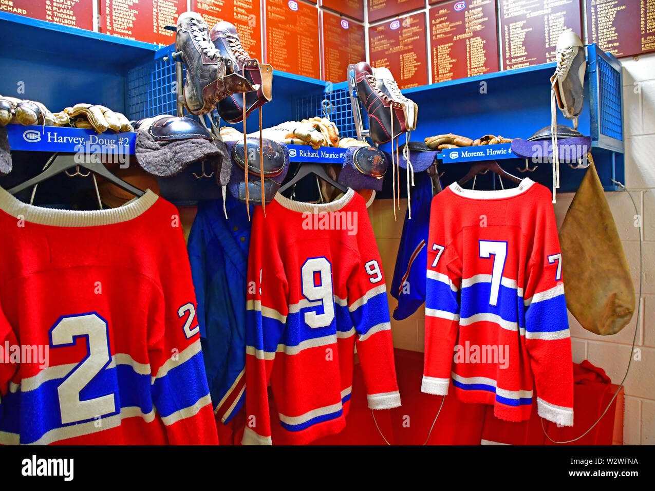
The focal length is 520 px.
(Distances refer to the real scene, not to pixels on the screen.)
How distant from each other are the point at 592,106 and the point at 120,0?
71.2 inches

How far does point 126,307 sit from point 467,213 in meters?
1.22

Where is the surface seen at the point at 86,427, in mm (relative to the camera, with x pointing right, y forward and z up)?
(-606, 1317, -457)

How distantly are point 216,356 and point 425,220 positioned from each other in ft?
3.42

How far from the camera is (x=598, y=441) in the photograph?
201 cm

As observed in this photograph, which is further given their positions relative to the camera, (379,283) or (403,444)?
(403,444)

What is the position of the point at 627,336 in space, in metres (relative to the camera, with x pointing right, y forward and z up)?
(1.24, 2.16, -0.38)

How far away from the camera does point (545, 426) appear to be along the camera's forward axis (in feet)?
6.72

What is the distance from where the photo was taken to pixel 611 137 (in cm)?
200

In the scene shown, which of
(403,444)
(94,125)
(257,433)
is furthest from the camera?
(403,444)

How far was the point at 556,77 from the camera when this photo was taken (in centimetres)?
177

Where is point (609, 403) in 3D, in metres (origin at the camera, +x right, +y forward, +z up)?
(1.10, 2.03, -0.62)

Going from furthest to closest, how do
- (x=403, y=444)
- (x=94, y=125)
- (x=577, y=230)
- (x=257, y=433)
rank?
(x=403, y=444)
(x=577, y=230)
(x=257, y=433)
(x=94, y=125)

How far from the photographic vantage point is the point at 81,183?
61.0 inches

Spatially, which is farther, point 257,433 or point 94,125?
point 257,433

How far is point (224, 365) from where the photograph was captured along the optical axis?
1.69m

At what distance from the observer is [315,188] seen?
6.90ft

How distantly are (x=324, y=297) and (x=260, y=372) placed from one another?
13.1 inches

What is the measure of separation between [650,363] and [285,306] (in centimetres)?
153

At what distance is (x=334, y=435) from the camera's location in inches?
87.3

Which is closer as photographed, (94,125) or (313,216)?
(94,125)

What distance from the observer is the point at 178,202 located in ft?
5.73
